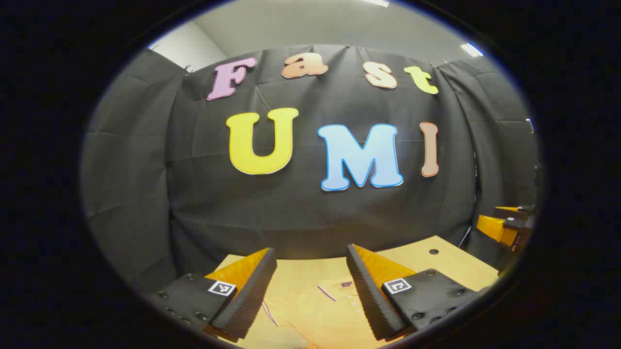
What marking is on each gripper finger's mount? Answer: Each has a small black-and-white square marker on it.
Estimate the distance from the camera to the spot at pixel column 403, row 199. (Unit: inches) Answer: 29 inches
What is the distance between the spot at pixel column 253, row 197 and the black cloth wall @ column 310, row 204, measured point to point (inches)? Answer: 11 inches
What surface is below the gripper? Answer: It is a light tan, wood-coloured tabletop.
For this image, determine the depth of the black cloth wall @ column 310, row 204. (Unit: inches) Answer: 29 inches
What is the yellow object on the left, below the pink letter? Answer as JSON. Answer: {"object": "letter U"}
